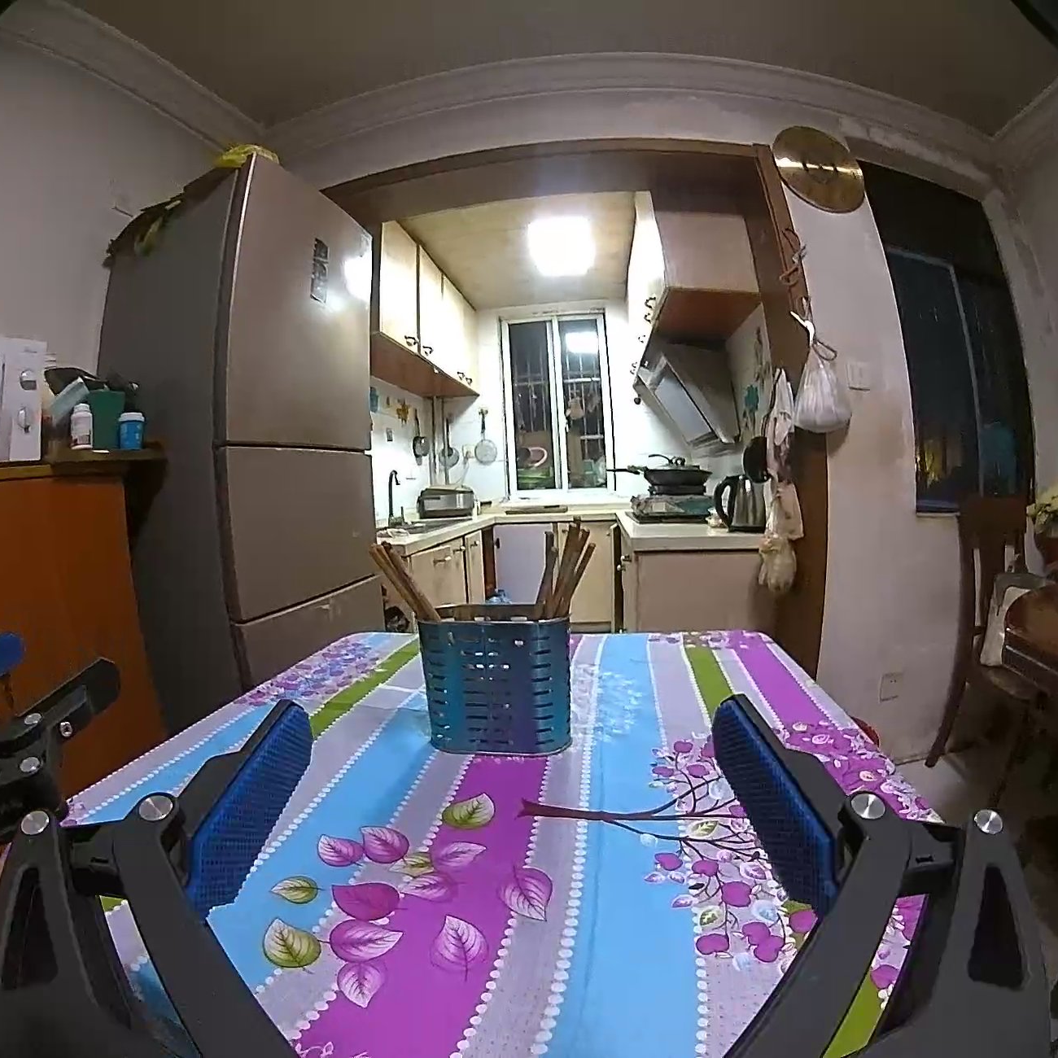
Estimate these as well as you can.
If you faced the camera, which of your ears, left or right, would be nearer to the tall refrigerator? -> Right
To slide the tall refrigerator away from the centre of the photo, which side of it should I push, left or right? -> Right
